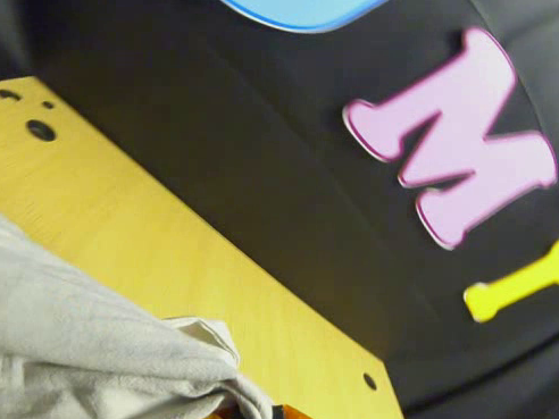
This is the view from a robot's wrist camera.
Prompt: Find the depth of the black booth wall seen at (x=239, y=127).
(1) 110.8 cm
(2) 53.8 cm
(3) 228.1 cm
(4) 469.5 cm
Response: (2)

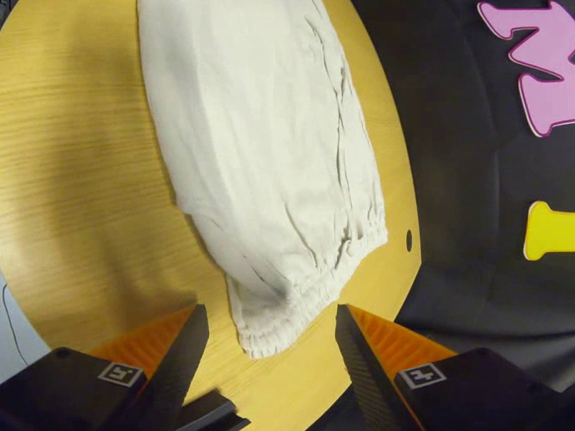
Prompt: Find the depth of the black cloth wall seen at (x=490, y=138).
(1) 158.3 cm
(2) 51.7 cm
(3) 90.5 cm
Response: (2)

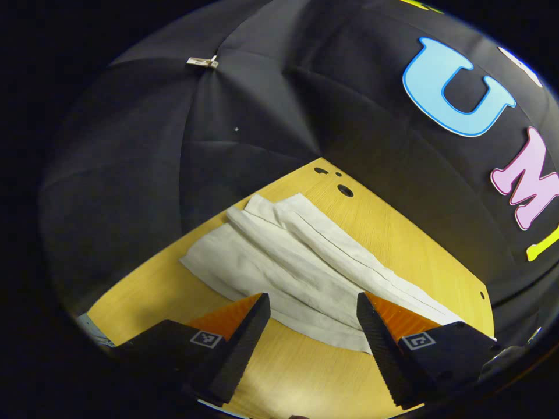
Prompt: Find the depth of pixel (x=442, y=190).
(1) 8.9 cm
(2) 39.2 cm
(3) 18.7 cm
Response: (2)

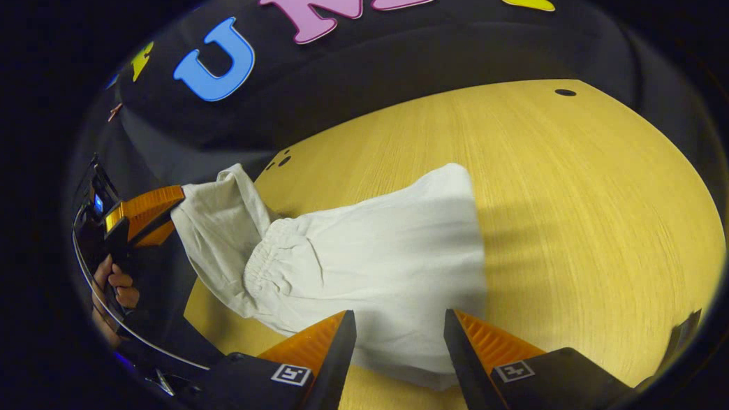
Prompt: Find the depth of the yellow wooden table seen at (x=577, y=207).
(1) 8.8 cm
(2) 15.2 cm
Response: (2)

